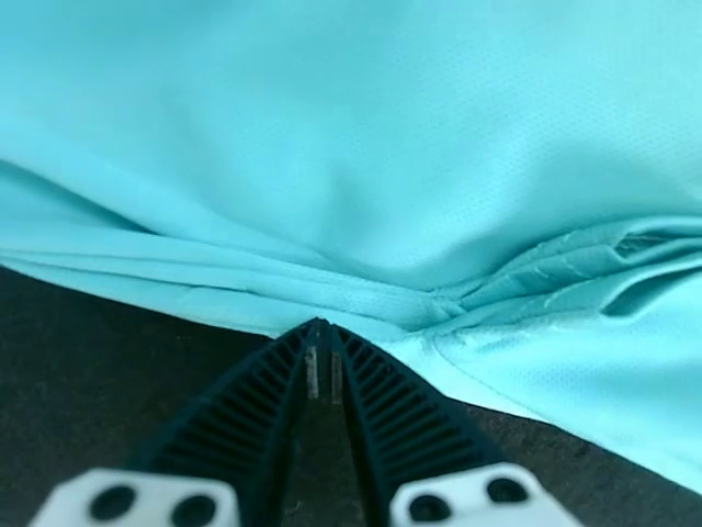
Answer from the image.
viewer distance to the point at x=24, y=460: 176 millimetres
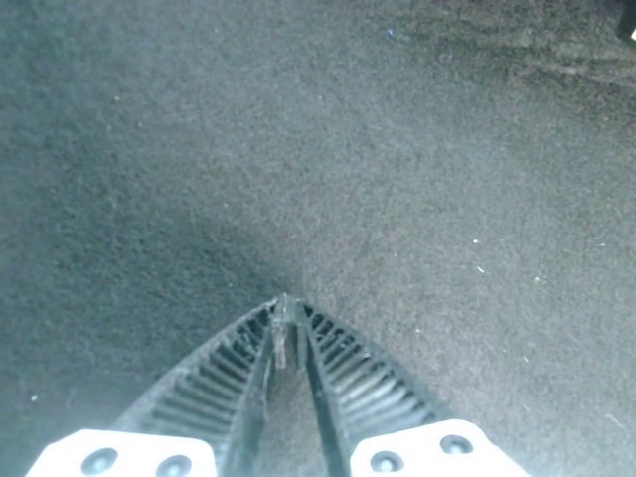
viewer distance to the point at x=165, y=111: 140 millimetres
